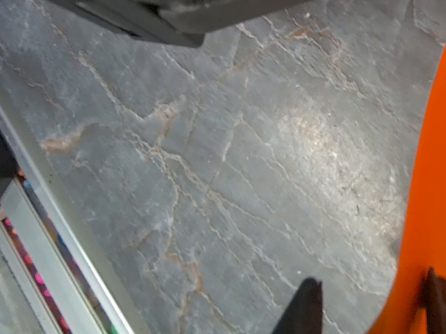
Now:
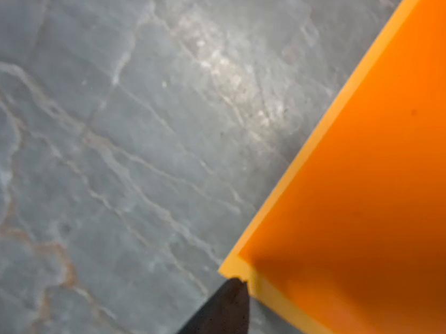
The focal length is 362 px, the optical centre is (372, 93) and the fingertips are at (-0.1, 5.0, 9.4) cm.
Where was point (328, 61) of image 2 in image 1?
[333, 136]
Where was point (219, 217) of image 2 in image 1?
[278, 241]
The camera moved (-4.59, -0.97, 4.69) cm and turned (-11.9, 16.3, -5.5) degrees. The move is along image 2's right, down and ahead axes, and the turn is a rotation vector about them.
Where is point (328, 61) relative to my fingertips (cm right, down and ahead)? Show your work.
In image 1: (333, 136)
Lens distortion: small
Without the rotation = (333, 136) rotated by (11.9, -16.3, 5.5) degrees = (222, 51)
Shift in x = 222 - 328 = -106 px
Pixels from centre = 222 - 372 = -150 px
Depth = (focal length × move right - pixels from centre × move ahead) / shift = (362 × (-4.59) - (-150) × 4.69) / (-106) = (-1661.58 - (-703.5)) / (-106) = -958.08 / (-106) = 9.0 cm
Right of the camera = (x - centre x) × depth / focal length = (328 - 372) × 9.0 / 362 = -1.1 cm
Down from the camera = (y - centre y) × depth / focal length = (61 - 93) × 9.0 / 362 = -0.8 cm
From the fingertips = (right, down, depth) - fingertips = (-1.1, -0.8, 9.0) - (-0.1, 5.0, 9.4) = (-1.0, -5.8, -0.4) cm
Between the fingers? no
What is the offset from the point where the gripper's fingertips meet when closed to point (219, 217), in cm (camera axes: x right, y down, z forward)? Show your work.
In image 1: (278, 241)
Lens distortion: small
Without the rotation = (278, 241) rotated by (11.9, -16.3, 5.5) degrees = (154, 156)
Shift in x = 154 - 219 = -65 px
Pixels from centre = 154 - 372 = -218 px
Depth = (focal length × move right - pixels from centre × move ahead) / shift = (362 × (-4.59) - (-218) × 4.69) / (-65) = (-1661.58 - (-1022.42)) / (-65) = -639.16 / (-65) = 9.8 cm
Right of the camera ≈ -4.2 cm
Down from the camera ≈ 3.2 cm
From the fingertips = (right, down, depth) - fingertips = (-4.2, 3.2, 9.8) - (-0.1, 5.0, 9.4) = (-4.1, -1.8, 0.4) cm
Between the fingers? maybe
